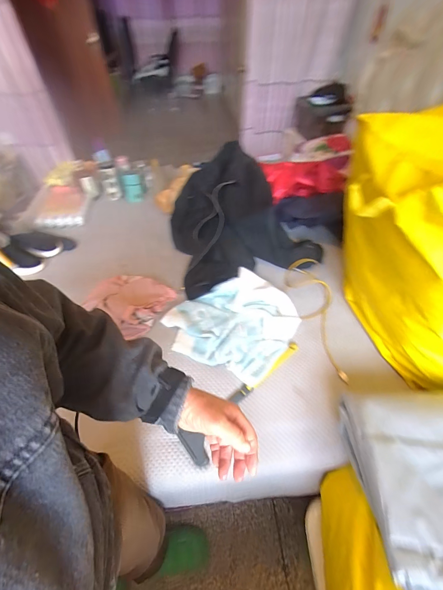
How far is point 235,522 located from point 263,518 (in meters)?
0.11

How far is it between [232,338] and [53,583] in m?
0.71

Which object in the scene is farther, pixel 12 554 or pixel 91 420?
pixel 91 420

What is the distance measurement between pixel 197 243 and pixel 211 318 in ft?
1.26

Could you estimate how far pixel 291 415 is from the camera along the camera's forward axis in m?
0.72

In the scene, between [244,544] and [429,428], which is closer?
[429,428]

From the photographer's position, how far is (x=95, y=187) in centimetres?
153.8

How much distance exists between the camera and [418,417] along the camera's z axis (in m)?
0.56

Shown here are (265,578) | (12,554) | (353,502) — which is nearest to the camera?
(12,554)

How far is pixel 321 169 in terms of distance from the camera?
3.635 ft

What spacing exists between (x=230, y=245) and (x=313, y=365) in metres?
0.56

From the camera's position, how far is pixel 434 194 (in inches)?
19.89

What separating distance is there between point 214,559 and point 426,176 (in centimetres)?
134.4

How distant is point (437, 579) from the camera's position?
379 millimetres

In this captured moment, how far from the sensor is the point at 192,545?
3.020 feet

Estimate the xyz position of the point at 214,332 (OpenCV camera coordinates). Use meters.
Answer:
(-0.024, 0.123, 0.868)

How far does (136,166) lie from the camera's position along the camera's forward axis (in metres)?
1.56

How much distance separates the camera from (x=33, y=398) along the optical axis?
147 millimetres

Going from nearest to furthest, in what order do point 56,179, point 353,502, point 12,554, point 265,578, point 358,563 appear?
point 12,554 < point 358,563 < point 353,502 < point 265,578 < point 56,179

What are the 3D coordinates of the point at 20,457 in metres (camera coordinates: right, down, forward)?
(-0.108, 0.088, 0.144)

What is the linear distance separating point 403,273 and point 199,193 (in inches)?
38.85

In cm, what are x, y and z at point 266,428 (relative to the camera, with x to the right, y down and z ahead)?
(11.8, 35.5, 70.8)

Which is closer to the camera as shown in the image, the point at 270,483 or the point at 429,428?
the point at 429,428
